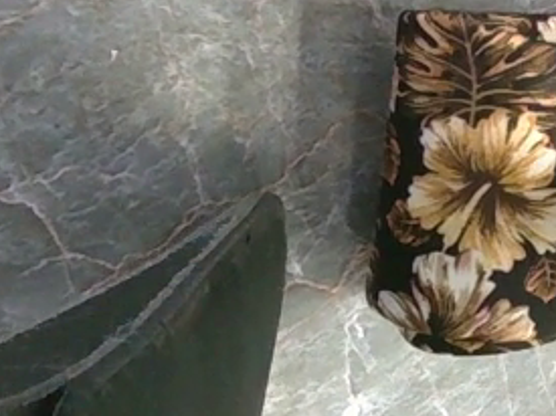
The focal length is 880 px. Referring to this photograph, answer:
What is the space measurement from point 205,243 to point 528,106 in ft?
0.197

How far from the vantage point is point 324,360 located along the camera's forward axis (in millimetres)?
171

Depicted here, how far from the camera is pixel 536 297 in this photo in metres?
0.149

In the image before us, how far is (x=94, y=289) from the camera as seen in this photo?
0.151m

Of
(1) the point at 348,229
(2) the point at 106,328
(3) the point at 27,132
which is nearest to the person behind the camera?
(2) the point at 106,328

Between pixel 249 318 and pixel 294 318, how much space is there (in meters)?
0.039

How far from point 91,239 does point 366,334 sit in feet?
0.183

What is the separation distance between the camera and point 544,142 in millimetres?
145

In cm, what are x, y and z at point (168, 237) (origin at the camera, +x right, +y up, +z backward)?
(-1.7, -0.4, -15.4)

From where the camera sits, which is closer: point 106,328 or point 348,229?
point 106,328

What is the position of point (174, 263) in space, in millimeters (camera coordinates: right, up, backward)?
(-12, -7, -115)

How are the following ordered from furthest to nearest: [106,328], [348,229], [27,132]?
[348,229] > [27,132] > [106,328]

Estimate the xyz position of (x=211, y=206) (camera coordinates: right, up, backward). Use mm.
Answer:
(-11, 0, -156)

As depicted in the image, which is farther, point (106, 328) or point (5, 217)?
point (5, 217)

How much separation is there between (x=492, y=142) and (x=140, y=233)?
0.060 meters

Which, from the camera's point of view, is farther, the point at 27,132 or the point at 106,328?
the point at 27,132

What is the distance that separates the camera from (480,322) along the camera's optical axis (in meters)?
0.148

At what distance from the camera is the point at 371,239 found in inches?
6.69

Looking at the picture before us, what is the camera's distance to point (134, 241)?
0.152 m

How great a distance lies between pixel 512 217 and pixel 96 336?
0.256 ft

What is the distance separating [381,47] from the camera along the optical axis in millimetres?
164

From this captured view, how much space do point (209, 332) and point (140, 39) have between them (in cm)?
5.6

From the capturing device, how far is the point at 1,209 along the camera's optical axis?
14.3 cm
